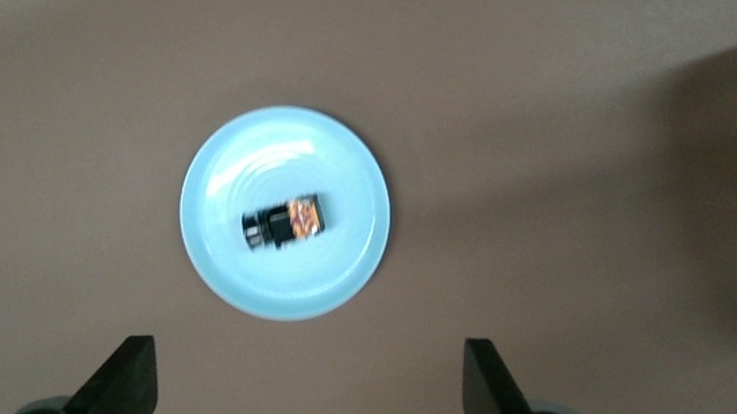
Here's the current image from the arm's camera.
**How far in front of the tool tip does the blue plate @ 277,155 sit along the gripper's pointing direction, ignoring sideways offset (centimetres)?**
roughly 30.9 centimetres

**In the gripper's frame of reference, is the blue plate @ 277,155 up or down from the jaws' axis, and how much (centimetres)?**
up by 4.7 centimetres

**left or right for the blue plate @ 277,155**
left

